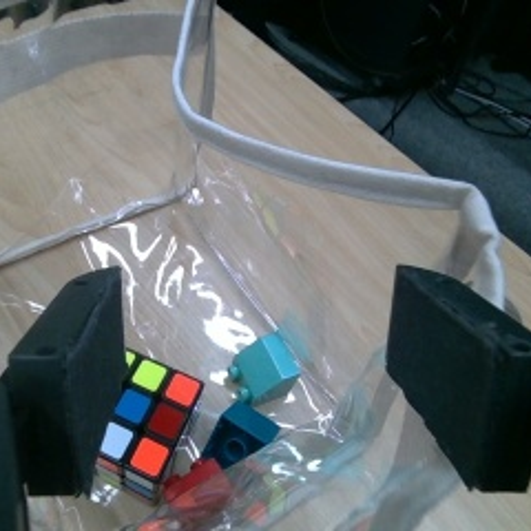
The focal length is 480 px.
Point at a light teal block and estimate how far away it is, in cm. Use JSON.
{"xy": [271, 366], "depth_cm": 29.3}
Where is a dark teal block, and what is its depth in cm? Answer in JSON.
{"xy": [242, 434], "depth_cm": 26.9}
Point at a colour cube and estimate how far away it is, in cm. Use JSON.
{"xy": [147, 425], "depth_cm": 23.5}
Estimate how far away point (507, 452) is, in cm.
7.0
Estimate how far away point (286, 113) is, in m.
0.494
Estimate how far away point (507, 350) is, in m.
0.066
